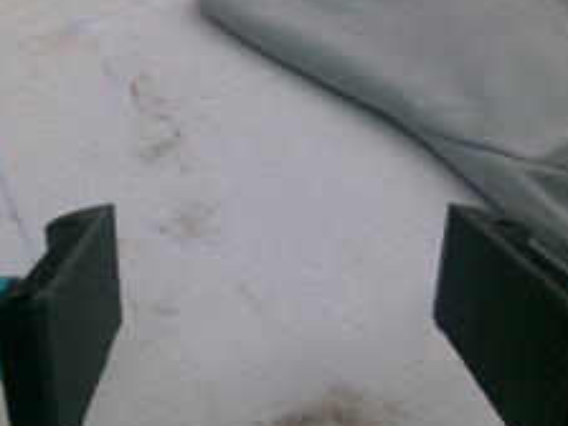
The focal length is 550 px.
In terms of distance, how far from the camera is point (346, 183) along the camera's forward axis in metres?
0.178

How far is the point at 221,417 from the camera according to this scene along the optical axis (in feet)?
0.393

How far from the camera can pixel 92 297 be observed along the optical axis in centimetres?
8.8

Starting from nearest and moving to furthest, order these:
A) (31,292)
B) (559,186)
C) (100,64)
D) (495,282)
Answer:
1. (31,292)
2. (495,282)
3. (559,186)
4. (100,64)

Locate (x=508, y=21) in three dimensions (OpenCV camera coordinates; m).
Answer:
(0.088, -0.076, 0.230)

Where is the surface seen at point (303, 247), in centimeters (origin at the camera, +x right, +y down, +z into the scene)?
(0.5, 1.0, 15.8)

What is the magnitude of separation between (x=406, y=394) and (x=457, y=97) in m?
0.107

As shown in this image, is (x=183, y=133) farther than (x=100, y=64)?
No

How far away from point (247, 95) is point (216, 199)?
58 mm

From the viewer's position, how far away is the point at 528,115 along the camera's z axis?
0.183 meters

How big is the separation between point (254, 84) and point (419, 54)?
0.206ft

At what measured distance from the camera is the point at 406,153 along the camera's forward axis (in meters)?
0.190

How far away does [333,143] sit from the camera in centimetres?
19.3

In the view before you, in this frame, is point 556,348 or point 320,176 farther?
point 320,176

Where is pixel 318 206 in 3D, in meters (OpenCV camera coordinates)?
(0.010, -0.002, 0.170)

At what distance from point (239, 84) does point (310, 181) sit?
61mm

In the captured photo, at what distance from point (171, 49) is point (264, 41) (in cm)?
4.0

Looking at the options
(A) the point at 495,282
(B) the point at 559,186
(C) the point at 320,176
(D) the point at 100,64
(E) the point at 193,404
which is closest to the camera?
(A) the point at 495,282

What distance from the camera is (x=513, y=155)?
165mm

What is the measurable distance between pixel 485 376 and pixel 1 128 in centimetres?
17.7

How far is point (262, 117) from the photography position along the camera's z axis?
20.1 cm

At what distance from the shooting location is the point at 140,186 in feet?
0.564

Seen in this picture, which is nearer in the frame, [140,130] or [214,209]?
[214,209]
